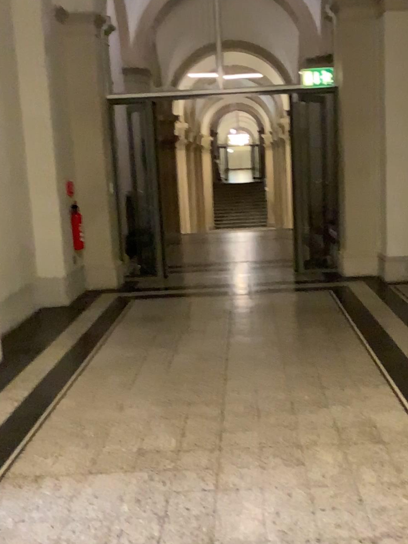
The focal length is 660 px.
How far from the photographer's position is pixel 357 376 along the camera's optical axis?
13.7ft

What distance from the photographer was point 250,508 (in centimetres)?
272

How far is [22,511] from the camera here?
111 inches

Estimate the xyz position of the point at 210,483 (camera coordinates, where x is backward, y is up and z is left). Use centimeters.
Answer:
(-295, -93, -3)

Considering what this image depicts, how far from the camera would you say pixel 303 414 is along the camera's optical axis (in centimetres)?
364

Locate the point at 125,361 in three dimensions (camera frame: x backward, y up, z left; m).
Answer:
(-4.73, -0.63, 0.55)

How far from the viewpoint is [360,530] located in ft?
8.24

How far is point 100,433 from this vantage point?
3.55m

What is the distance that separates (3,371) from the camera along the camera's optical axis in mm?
4674

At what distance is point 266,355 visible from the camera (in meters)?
4.73

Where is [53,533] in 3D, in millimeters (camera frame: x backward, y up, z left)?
(-2636, -1016, 583)

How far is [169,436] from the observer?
3.47 m
